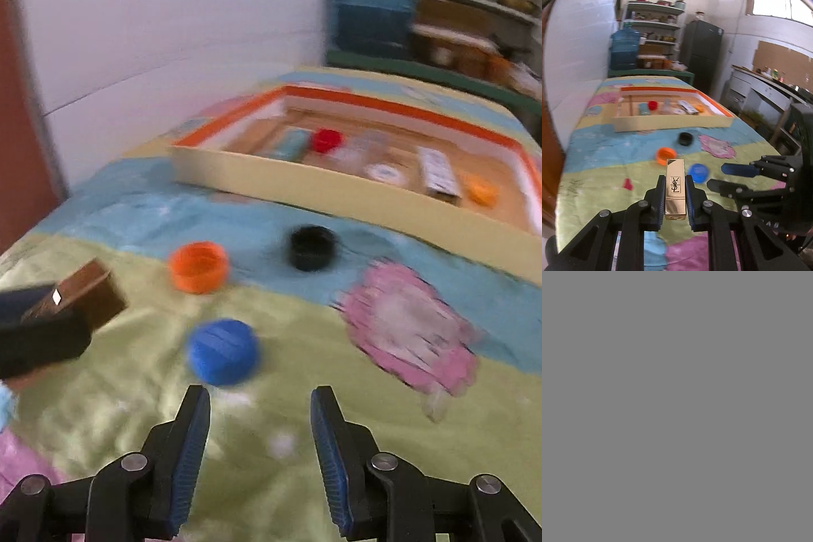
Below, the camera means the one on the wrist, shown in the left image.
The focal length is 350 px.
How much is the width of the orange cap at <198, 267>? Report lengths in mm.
about 33 mm
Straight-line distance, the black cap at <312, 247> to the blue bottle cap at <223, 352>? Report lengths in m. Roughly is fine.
about 0.08 m
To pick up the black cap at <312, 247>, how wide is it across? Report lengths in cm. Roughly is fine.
about 3 cm
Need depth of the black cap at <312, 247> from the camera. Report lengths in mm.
about 193 mm
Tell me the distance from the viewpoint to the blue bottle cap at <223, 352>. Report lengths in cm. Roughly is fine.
about 14 cm
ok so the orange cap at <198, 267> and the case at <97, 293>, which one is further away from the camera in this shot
the orange cap
